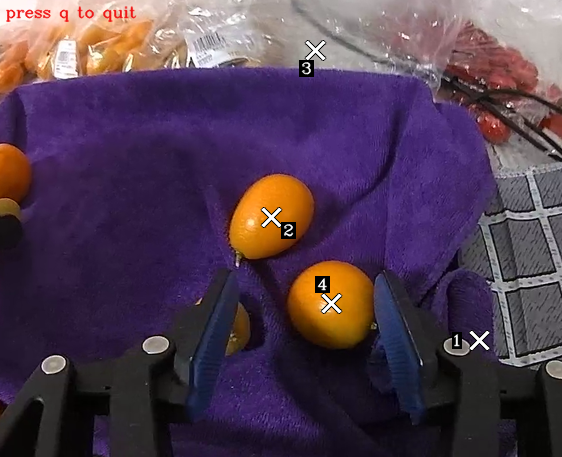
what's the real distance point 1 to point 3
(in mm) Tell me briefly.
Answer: Estimated: 197 millimetres.
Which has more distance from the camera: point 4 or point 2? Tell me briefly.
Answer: The farther one is point 2.
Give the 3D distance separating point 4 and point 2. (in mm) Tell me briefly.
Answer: approx 45 millimetres
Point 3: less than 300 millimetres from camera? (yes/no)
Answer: Yes.
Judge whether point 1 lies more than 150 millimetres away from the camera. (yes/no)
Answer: No.
